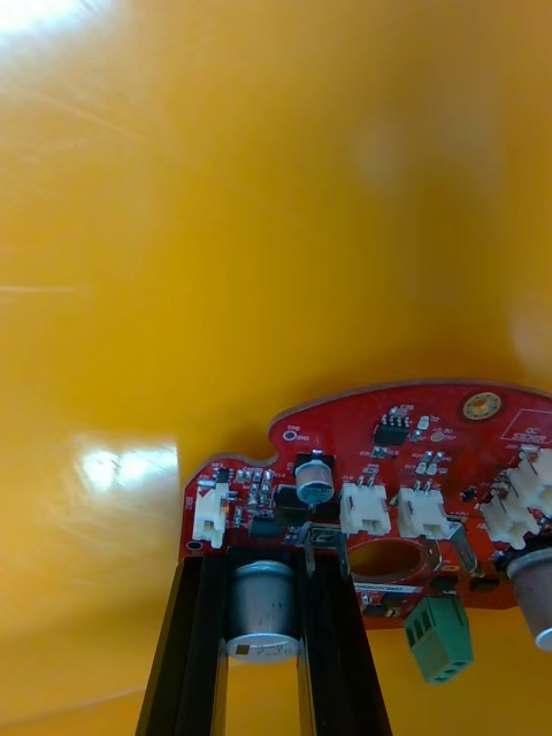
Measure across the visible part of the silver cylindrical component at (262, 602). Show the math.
Real size: about 2.1 cm
Opposite edges: (262, 560), (262, 662)
Apparent size = 662 - 560 = 102 px
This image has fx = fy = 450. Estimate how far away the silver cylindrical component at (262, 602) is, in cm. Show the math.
Distance from the camera = focal length * real size / apparent size = 450 * 2.1 / 102 = 9.3 cm
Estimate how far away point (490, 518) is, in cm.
8.8
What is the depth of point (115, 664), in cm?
12.1
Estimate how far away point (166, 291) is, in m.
0.074
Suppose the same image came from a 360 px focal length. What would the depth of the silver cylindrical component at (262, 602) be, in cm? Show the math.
Distance from the camera = focal length * real size / apparent size = 360 * 2.1 / 102 = 7.4 cm
